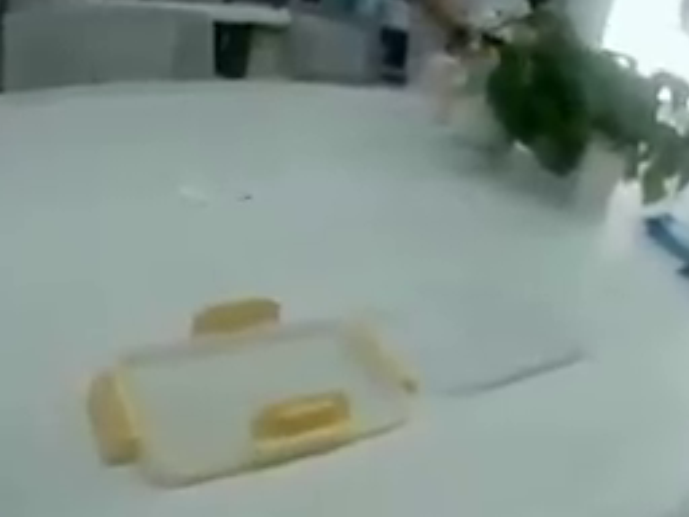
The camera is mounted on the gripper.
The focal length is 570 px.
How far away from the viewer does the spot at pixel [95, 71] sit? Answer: 101.2 centimeters
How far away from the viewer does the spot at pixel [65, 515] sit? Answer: 23.6 centimeters
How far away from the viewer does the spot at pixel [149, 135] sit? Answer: 75.3 centimeters
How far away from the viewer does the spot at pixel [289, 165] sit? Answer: 73.1 centimeters
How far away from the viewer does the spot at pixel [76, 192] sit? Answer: 55.5 centimeters
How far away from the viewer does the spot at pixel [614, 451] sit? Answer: 37.2 centimeters
